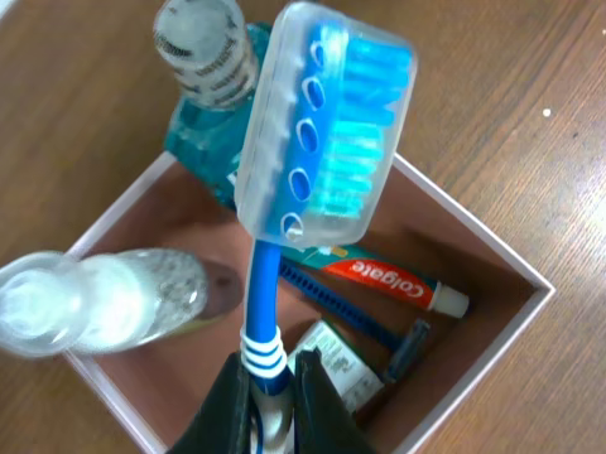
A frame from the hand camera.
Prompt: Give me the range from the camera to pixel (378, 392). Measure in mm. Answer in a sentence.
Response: Seen from the camera, pixel (378, 392) lies at a depth of 272 millimeters.

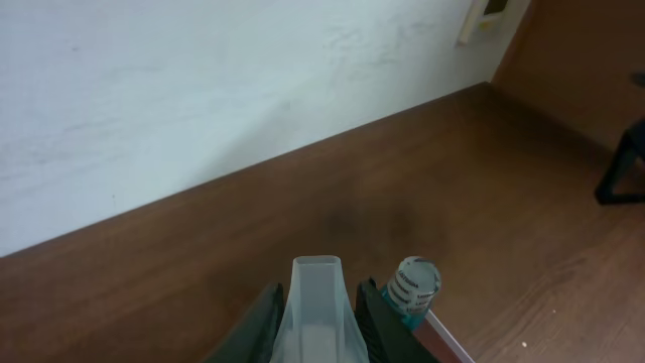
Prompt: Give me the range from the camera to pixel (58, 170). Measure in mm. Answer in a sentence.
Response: Seen from the camera, pixel (58, 170) lies at a depth of 370 millimeters.

